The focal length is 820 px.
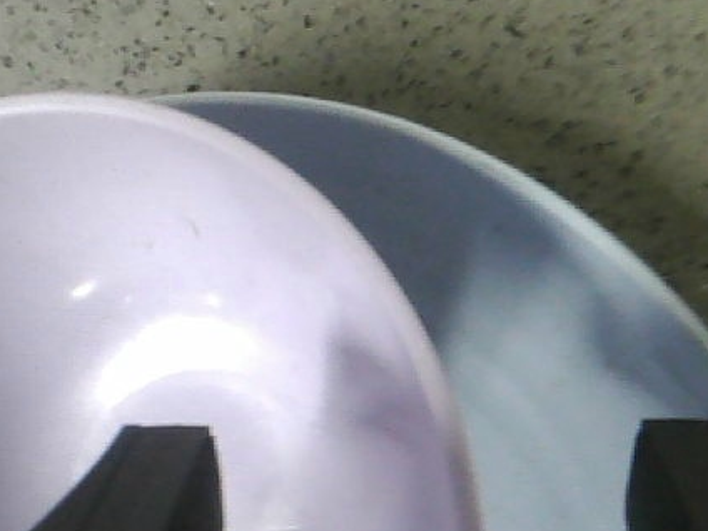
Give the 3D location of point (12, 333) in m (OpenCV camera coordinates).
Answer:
(-0.067, 0.013, 0.169)

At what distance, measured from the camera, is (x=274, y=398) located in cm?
16.9

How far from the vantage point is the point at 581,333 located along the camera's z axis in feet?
0.49

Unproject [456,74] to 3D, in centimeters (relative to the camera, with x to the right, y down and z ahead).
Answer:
(2.2, -4.2, 18.0)

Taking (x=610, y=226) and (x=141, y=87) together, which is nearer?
(x=610, y=226)

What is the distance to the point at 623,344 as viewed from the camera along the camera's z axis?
5.72 inches

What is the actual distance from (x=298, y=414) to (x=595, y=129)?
0.279ft

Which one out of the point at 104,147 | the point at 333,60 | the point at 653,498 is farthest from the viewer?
the point at 333,60

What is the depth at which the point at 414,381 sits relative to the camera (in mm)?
115

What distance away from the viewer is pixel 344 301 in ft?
0.43

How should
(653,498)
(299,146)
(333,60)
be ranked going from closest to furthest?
(653,498) < (299,146) < (333,60)

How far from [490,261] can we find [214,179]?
2.10 inches

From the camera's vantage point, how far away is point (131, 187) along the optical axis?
15.0cm

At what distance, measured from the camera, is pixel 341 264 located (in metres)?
0.12

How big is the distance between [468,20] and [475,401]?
0.272 ft

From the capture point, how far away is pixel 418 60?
18.3 cm

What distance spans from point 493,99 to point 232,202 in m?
0.07

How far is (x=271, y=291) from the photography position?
156mm

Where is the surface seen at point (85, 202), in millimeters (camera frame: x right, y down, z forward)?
(-48, -11, 155)

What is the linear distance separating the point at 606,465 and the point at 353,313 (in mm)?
60

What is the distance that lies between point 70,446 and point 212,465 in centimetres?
8.4

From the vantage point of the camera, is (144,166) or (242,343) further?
(242,343)

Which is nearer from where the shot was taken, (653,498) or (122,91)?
(653,498)
